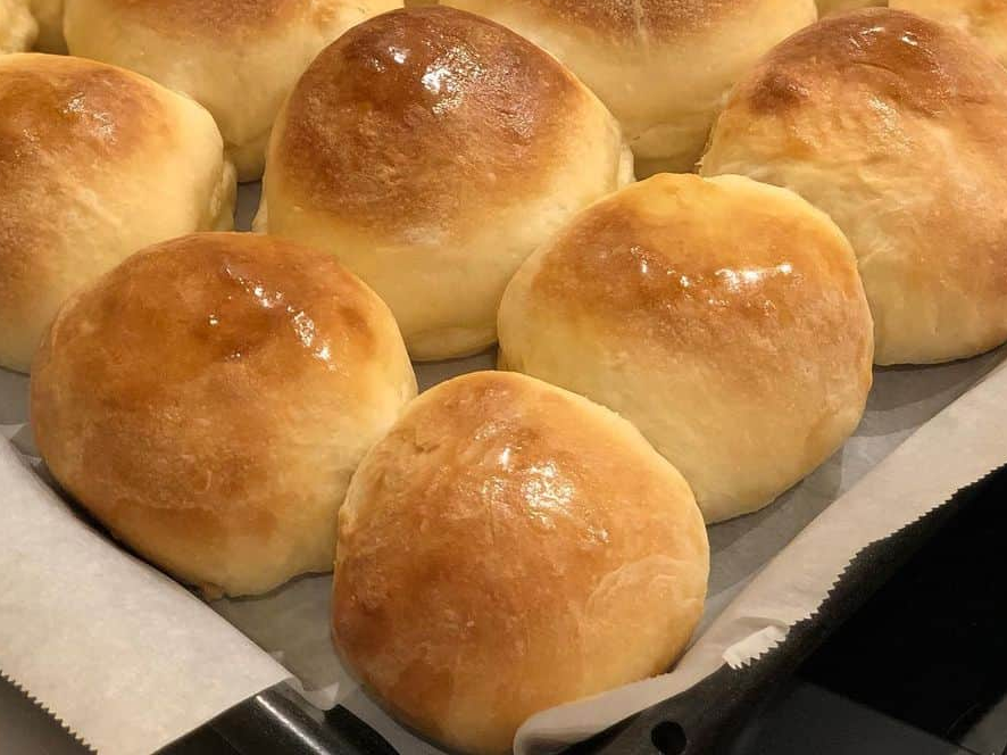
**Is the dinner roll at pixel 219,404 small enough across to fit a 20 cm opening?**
Yes

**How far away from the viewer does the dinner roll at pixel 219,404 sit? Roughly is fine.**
44 cm

